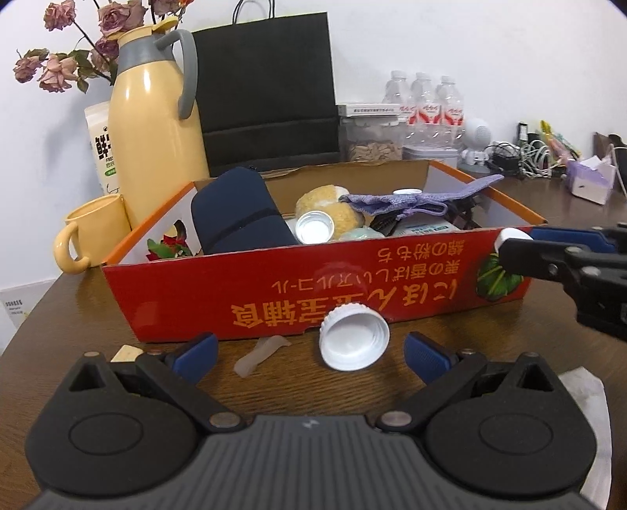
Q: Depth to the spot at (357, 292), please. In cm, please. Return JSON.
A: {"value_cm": 18.1}
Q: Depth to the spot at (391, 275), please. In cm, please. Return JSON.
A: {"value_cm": 17.7}
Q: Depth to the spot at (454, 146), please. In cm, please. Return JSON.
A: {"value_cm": 57.4}
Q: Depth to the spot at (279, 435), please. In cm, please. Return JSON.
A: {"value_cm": 5.4}
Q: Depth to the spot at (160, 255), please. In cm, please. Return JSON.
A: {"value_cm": 19.9}
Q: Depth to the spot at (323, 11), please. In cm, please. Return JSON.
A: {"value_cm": 44.5}
